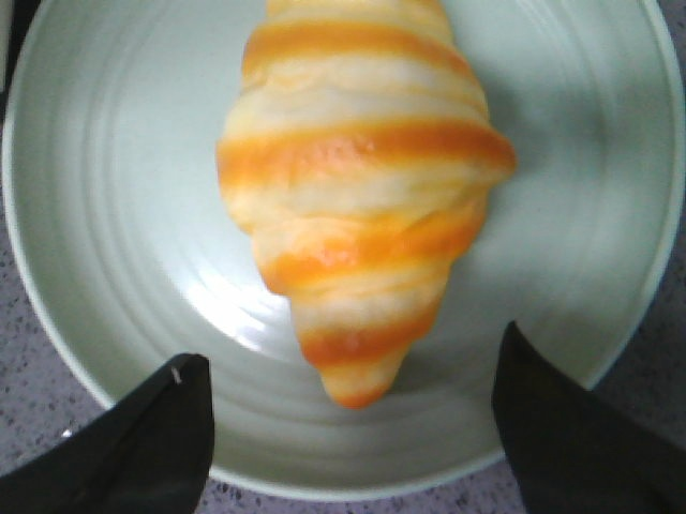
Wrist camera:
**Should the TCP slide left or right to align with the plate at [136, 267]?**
left

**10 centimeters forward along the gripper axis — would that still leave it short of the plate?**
no

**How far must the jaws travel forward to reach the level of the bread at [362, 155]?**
roughly 2.8 centimeters

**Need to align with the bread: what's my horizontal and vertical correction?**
right by 0.2 centimeters; up by 4.6 centimeters

